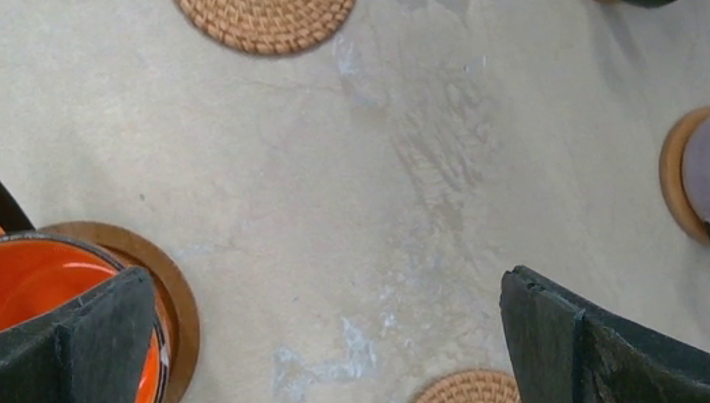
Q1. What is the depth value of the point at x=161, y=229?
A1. 29.2 cm.

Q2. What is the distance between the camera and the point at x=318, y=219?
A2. 31.3 cm.

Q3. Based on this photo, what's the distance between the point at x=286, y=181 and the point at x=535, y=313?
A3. 20.3 cm.

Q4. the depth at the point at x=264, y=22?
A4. 31.5 cm.

